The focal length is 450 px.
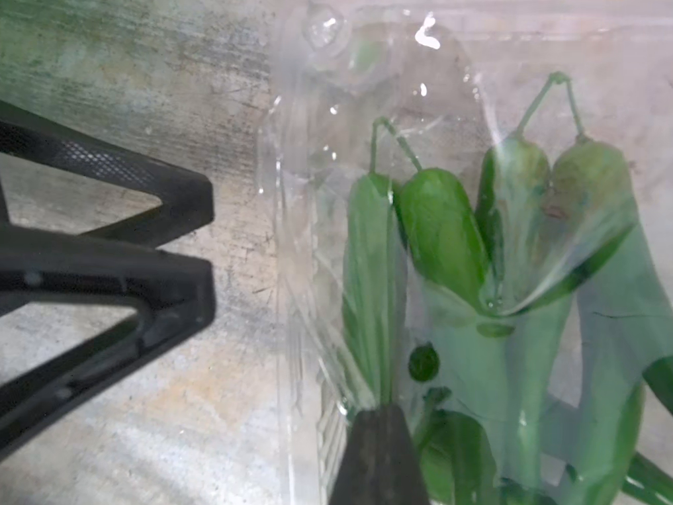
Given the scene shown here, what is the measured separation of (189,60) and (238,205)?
0.06 meters

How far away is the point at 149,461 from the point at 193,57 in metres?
0.15

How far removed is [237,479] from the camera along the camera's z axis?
0.616 feet

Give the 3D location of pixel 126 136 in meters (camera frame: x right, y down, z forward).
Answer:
(-0.086, -0.046, 0.188)

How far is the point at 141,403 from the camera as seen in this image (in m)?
0.19

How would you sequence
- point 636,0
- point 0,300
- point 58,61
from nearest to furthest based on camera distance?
point 0,300 < point 636,0 < point 58,61

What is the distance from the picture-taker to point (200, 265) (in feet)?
0.32

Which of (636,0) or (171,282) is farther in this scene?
(636,0)

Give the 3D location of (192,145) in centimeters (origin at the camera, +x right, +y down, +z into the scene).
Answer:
(-5.9, -4.2, 18.5)

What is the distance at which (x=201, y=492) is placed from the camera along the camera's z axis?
189 millimetres

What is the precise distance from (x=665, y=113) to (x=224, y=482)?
221 mm

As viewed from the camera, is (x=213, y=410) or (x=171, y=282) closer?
(x=171, y=282)

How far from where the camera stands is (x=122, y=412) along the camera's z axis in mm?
192

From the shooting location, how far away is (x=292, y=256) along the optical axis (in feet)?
0.60

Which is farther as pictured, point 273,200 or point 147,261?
point 273,200

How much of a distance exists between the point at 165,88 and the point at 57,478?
5.86 inches

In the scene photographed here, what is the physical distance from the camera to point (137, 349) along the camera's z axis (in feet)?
0.33

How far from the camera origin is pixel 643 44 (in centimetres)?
16.4

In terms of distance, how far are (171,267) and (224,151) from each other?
0.10 m

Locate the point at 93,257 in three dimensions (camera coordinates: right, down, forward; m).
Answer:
(-0.043, 0.000, 0.085)

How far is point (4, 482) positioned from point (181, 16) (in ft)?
0.61

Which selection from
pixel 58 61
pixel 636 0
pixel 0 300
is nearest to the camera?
pixel 0 300

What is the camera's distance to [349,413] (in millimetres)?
121
